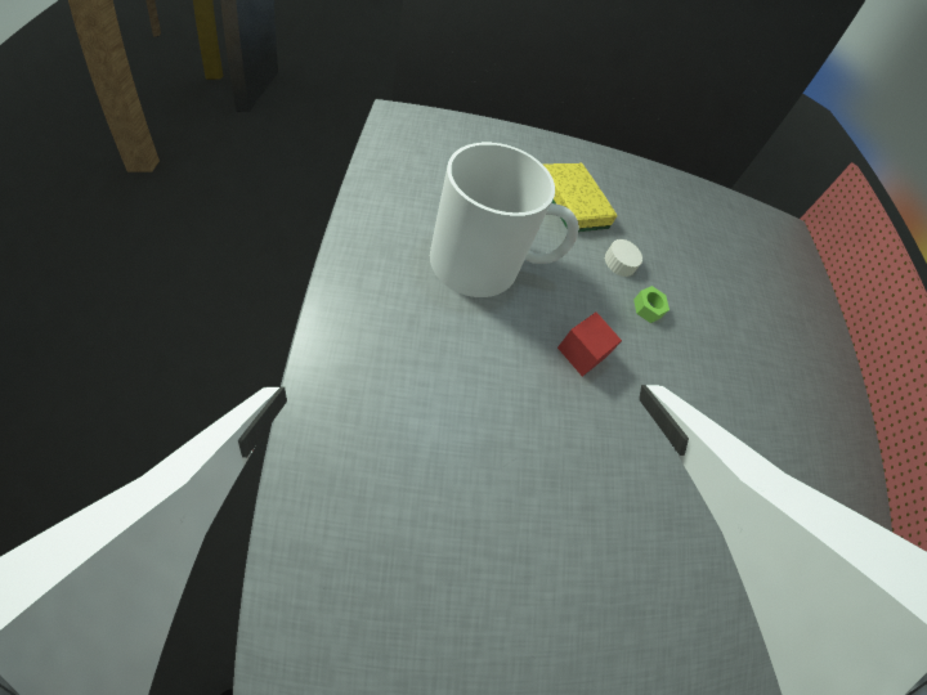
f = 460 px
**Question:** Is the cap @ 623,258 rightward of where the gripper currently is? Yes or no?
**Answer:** Yes

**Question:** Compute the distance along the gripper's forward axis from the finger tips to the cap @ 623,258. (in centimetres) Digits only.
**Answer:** 36.2

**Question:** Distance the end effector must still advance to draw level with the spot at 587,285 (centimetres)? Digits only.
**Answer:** 34.8

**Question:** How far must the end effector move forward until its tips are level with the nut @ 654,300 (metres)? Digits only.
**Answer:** 0.343

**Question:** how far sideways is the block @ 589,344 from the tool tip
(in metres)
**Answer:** 0.108 right

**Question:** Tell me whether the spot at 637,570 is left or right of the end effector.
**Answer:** right

